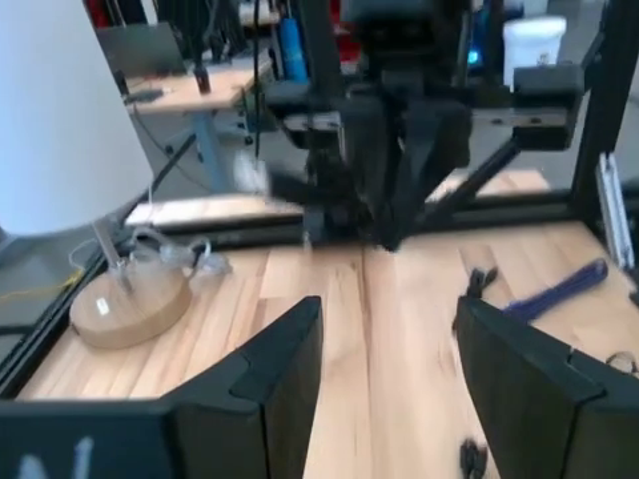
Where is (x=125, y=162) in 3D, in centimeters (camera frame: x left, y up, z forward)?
(20.2, 8.0, 46.8)

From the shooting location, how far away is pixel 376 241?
0.24 m

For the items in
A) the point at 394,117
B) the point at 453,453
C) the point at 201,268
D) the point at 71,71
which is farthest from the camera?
the point at 201,268

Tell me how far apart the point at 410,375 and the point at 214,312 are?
0.876 feet

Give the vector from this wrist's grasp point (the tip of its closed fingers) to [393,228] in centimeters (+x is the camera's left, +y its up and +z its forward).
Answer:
(-2.2, 2.6, 12.9)

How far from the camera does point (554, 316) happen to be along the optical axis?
0.48 metres

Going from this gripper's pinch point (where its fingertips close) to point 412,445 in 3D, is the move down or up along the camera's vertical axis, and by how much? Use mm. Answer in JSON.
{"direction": "down", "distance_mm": 166}

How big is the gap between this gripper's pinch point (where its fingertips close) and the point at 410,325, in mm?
412

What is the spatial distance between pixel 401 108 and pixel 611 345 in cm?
37.6

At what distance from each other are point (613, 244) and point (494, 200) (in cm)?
18.1

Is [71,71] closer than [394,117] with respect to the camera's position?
No

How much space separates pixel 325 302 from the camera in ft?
1.82

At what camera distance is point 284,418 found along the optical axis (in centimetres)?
6.9

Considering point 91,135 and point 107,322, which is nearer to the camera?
point 91,135

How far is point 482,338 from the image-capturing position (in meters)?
0.09

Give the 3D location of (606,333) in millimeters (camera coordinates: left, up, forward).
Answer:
(-317, -104, 449)

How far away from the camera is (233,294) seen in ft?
1.95

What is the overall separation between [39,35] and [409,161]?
1.132ft

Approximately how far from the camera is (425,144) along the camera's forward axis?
0.761 ft

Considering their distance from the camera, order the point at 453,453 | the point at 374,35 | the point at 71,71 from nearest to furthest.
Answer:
the point at 374,35 < the point at 453,453 < the point at 71,71

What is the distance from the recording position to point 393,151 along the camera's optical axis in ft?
0.81

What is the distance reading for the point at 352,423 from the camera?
40.8 centimetres

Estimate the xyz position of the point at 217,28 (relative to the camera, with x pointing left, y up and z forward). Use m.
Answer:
(0.596, 1.250, 2.603)

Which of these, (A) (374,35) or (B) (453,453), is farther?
(B) (453,453)

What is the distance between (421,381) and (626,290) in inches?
11.47

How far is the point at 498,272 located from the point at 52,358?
1.866 feet

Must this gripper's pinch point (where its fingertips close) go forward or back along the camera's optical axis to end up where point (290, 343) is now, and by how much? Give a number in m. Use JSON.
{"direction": "back", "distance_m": 0.031}
